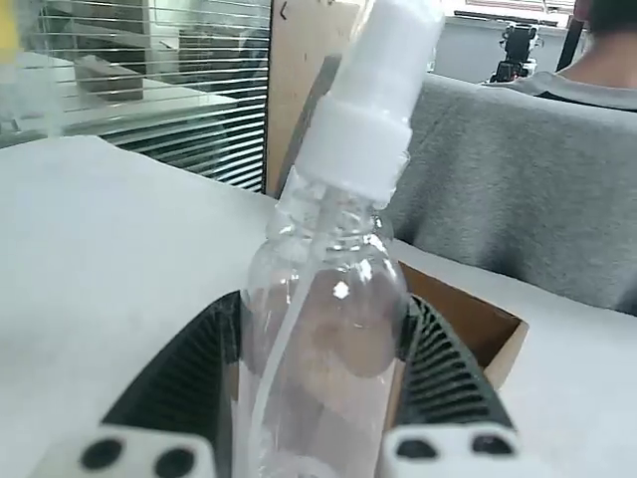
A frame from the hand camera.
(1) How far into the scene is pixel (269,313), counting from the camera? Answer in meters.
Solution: around 0.113 m
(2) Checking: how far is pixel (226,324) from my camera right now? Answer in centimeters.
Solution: around 11.0 cm
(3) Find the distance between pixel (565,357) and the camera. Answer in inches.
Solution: around 14.6 in
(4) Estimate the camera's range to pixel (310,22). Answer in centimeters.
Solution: around 114.1 cm
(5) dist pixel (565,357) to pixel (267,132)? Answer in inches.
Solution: around 36.6 in
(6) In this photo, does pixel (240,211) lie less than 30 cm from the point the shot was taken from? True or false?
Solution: false
